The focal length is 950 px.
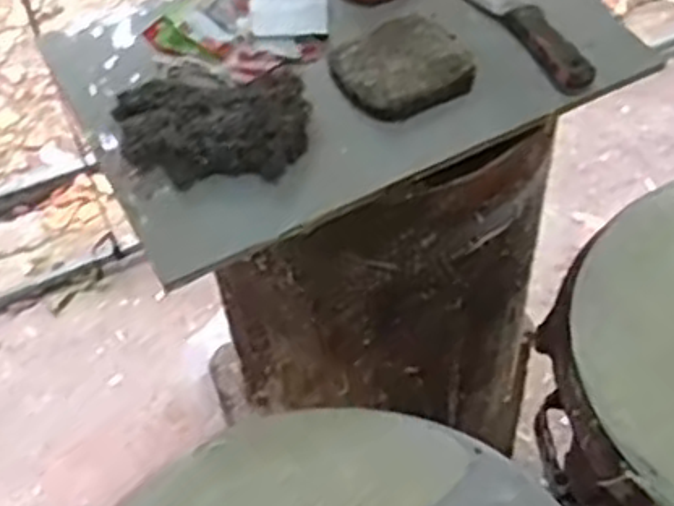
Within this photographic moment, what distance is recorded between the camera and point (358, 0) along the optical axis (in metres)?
0.908

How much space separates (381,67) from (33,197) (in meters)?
1.497

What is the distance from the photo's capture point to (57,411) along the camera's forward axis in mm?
1708

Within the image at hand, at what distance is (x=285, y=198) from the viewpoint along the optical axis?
76.8 cm

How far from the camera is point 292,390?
1059 millimetres

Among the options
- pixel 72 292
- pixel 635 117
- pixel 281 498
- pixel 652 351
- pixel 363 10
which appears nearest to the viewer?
pixel 281 498

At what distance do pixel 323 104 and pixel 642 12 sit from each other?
1960mm

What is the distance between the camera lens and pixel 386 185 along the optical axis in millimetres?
771

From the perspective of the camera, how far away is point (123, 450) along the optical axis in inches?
64.89

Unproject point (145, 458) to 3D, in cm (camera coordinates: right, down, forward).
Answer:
(-32.9, 35.1, 163.2)

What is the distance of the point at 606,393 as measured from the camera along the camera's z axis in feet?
2.395

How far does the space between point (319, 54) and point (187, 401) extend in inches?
34.53

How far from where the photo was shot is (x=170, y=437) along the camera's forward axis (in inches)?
64.24

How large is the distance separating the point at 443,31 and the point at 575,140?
1.235 meters

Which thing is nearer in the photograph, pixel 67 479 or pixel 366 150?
pixel 366 150

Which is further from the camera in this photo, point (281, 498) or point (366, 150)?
point (366, 150)

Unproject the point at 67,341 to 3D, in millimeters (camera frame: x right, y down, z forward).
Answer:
(-507, 166, 1793)

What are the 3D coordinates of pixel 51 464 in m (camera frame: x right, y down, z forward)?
(-0.492, 0.364, 1.641)

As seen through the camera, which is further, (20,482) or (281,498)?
(20,482)

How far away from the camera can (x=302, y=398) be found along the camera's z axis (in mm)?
1054

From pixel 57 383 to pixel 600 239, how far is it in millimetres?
1207

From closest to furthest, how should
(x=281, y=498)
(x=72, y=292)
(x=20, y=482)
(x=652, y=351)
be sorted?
(x=281, y=498) → (x=652, y=351) → (x=20, y=482) → (x=72, y=292)

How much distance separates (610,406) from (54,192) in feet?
5.462
